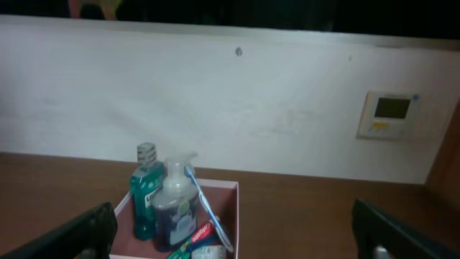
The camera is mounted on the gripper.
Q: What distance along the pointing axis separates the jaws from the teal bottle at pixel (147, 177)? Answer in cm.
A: 24.4 centimeters
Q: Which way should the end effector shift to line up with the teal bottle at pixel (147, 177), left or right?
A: Left
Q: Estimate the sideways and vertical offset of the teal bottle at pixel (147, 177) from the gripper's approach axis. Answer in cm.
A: Left 13.4 centimeters and down 16.1 centimeters
